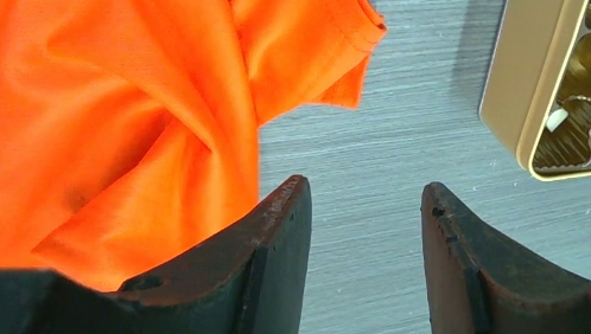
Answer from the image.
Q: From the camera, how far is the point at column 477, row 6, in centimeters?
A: The depth is 26.4 centimeters.
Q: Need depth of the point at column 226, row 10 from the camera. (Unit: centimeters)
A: It's about 22.1 centimeters away.
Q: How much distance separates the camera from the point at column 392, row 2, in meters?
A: Estimated at 0.253 meters.
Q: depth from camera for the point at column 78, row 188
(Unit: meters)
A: 0.255 meters.
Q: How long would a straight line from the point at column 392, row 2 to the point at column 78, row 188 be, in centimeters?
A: Roughly 17.5 centimeters in a straight line.
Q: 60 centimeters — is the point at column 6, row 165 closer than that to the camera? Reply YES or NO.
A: YES
